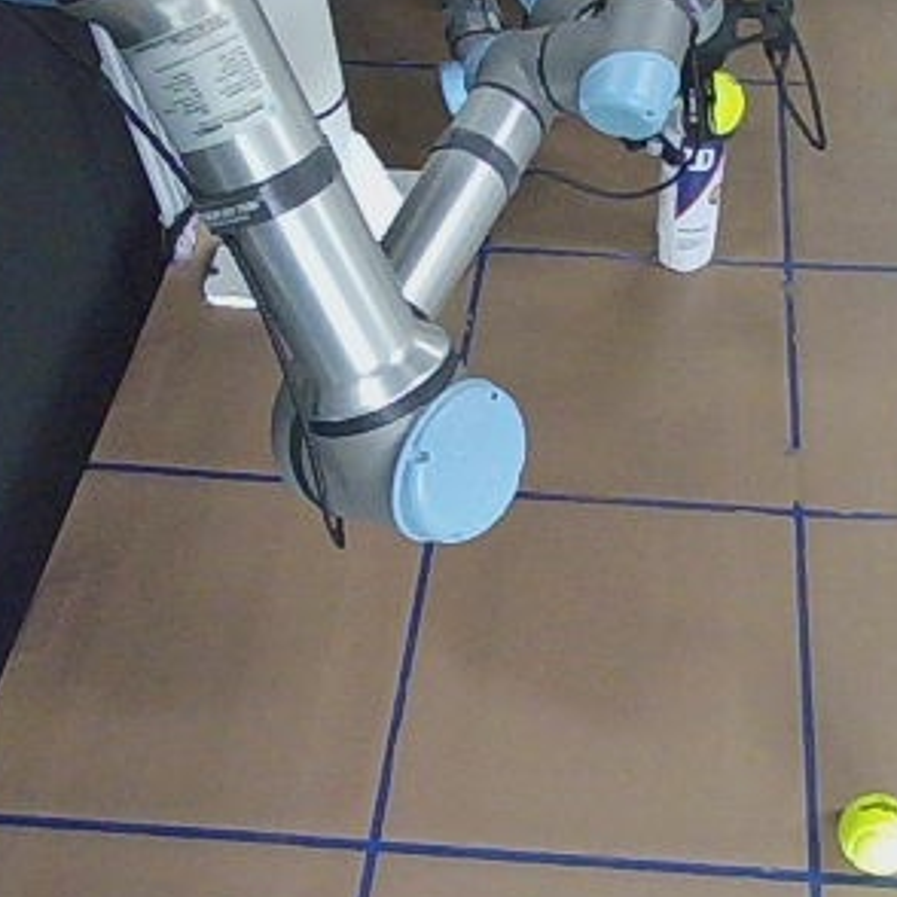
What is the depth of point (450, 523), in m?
0.784
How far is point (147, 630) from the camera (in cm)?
115.0
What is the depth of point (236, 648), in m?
1.138
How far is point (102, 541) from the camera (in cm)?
121.0
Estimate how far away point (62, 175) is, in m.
1.347
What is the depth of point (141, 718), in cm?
109.3
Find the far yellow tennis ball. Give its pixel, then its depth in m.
(880, 834), 0.970 m
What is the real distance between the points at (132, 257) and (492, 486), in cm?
102.5
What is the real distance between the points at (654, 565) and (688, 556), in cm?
3.9
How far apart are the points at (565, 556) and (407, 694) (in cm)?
22.3
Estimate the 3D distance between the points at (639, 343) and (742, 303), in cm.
15.0
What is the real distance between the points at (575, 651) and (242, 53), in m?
0.657
